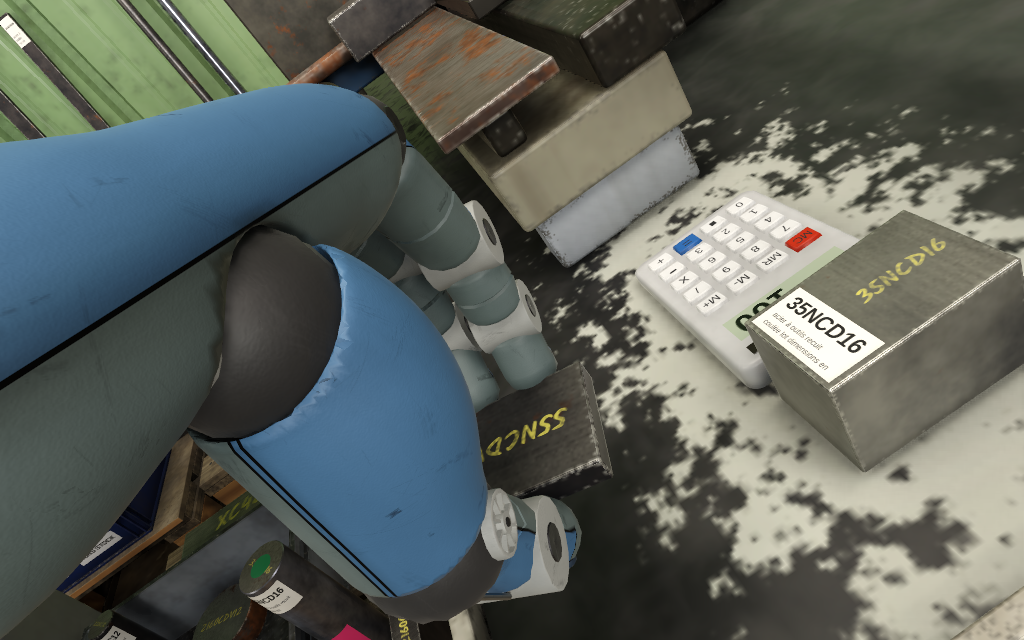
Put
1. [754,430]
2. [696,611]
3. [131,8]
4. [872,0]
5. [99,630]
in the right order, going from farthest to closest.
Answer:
[131,8] > [99,630] > [872,0] > [754,430] > [696,611]

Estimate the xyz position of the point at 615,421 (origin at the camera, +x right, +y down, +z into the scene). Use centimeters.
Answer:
(6.1, 6.0, 39.8)

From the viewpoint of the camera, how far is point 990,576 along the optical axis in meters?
0.247

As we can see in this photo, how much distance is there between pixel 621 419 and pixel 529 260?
0.218 meters

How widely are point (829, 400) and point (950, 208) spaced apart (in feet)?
0.589

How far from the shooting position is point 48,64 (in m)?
1.799

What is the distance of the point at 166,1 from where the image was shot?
67.76 inches

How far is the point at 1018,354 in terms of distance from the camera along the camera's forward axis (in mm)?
290

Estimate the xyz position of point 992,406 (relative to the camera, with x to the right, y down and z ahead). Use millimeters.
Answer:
(205, 37, 289)

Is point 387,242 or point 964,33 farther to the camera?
point 964,33

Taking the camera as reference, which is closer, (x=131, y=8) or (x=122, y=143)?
(x=122, y=143)

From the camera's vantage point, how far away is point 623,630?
30.7 centimetres

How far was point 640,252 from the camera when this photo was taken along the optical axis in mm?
502

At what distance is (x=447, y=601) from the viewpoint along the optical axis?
153 millimetres

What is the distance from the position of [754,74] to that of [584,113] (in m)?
0.218

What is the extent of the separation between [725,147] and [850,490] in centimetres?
32.3

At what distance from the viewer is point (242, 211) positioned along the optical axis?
0.370ft

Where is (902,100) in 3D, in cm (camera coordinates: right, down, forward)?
(26.6, -15.0, 46.2)

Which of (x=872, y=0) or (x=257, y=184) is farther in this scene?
(x=872, y=0)

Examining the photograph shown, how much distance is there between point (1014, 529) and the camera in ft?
0.831

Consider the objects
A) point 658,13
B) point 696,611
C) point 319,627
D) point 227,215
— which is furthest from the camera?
point 319,627

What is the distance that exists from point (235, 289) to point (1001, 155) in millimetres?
431

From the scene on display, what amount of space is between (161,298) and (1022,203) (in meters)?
0.411
